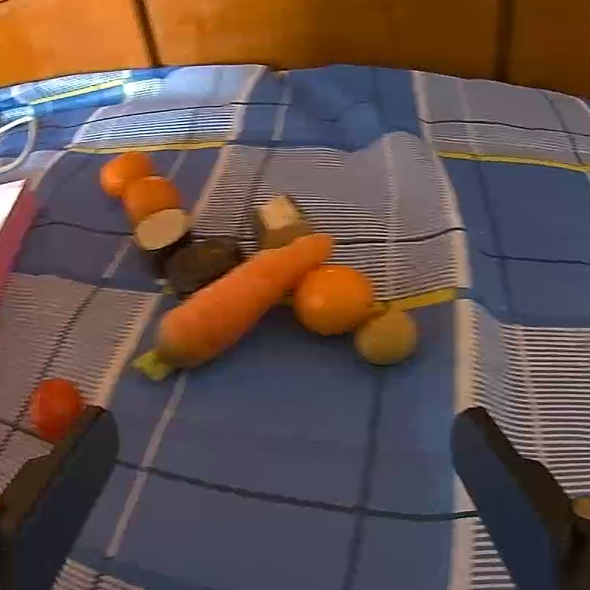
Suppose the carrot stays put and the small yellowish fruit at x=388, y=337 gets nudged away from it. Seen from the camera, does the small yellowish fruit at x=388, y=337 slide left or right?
right

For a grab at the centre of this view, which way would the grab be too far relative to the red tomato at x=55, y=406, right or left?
right

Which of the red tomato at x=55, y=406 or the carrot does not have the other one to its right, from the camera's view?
the carrot

